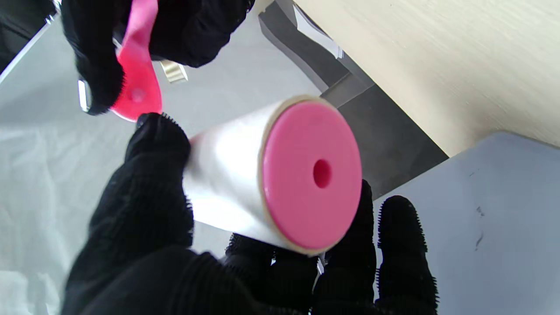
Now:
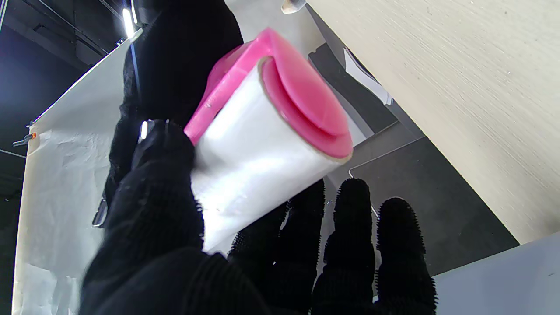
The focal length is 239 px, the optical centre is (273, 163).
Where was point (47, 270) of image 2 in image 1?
[15, 271]
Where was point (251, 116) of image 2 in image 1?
moved
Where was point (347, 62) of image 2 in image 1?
[298, 21]
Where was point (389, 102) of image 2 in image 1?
[340, 55]
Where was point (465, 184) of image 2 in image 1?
[412, 123]
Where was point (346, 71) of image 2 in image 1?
[298, 29]
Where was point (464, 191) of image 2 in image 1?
[411, 130]
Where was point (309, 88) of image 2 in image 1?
moved
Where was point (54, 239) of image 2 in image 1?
[16, 240]
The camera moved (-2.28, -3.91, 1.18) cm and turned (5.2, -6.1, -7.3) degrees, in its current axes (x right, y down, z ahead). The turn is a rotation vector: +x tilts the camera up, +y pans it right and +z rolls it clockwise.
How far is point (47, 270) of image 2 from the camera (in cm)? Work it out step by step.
In image 1: (15, 271)
Lens distortion: too large to triangulate
Depth by eye: about 66.2 cm
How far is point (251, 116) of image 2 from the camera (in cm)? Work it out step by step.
In image 1: it moved, so can't triangulate
Depth by eye: about 7.8 cm
